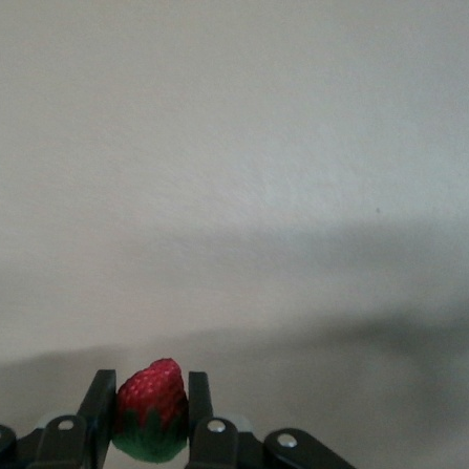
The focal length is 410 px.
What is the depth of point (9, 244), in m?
0.207
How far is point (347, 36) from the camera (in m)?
0.251
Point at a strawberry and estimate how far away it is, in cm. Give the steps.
Position in the image: (149, 409)
Opposite edges: (146, 461), (159, 360)
Apparent size = sqrt((159 - 146)**2 + (461 - 360)**2) = 102 px
Real size ~ 3.4 cm
Distance from the camera = focal length * real size / apparent size = 410 * 3.4 / 102 = 13.7 cm
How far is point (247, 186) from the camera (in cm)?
23.7
